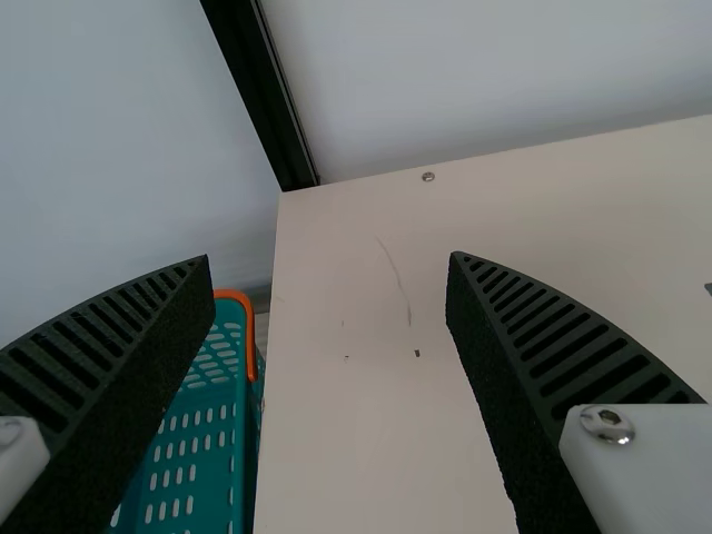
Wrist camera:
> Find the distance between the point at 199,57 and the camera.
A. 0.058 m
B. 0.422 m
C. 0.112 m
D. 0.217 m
B. 0.422 m
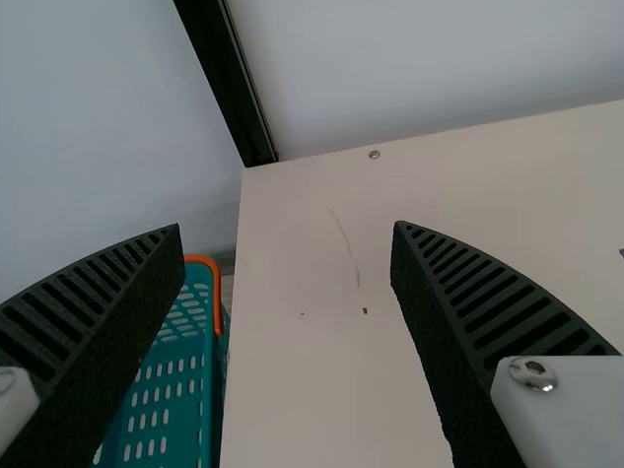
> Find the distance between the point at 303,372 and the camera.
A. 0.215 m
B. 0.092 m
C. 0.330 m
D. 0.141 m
C. 0.330 m
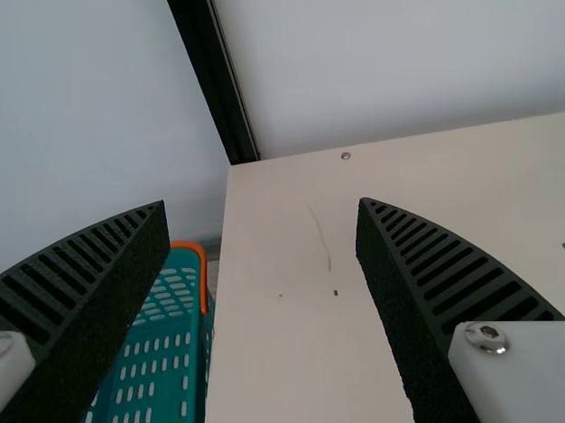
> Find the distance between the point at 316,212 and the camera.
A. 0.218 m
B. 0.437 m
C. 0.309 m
B. 0.437 m
